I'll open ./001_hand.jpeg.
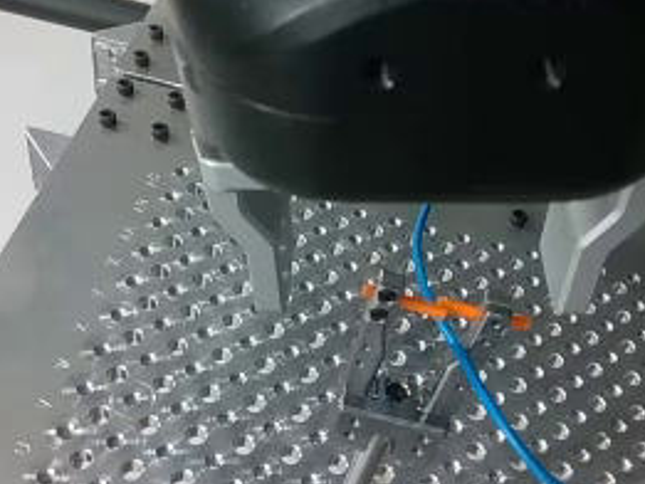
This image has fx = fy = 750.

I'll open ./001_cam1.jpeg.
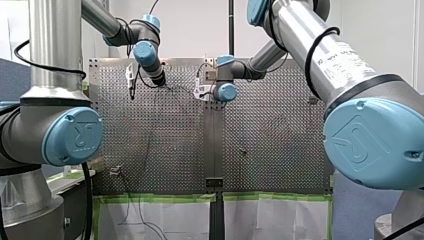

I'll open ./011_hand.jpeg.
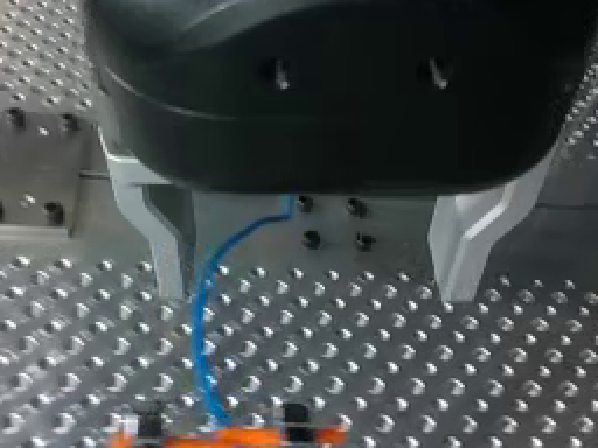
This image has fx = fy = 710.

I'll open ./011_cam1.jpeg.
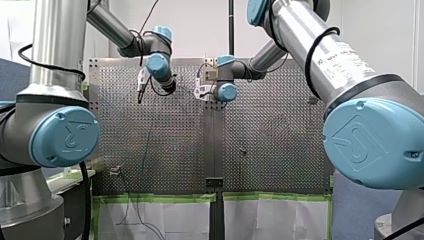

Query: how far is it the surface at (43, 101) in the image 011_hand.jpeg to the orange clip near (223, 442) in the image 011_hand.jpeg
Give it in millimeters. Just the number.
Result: 373
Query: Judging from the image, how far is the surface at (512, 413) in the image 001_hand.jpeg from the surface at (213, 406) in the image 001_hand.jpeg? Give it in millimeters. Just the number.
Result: 137
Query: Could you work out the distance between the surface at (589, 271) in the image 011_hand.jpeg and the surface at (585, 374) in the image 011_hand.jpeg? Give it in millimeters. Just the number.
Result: 80
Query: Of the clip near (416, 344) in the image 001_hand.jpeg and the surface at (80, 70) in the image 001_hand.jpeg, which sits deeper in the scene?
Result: surface at (80, 70) in the image 001_hand.jpeg
